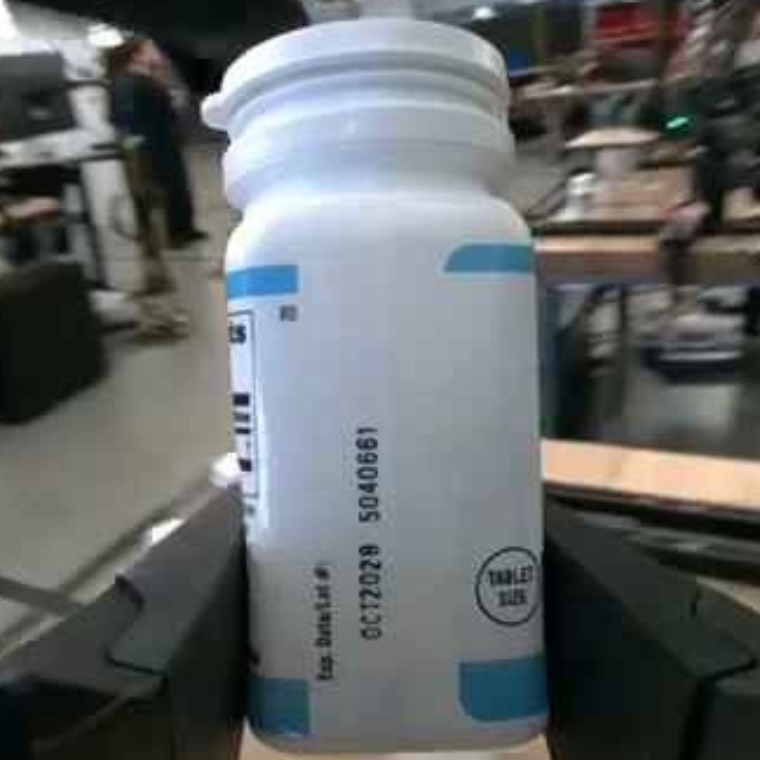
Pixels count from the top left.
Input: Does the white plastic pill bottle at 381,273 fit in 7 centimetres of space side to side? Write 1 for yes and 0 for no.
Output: 1
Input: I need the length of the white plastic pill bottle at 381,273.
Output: I'd guess 8.1 centimetres.
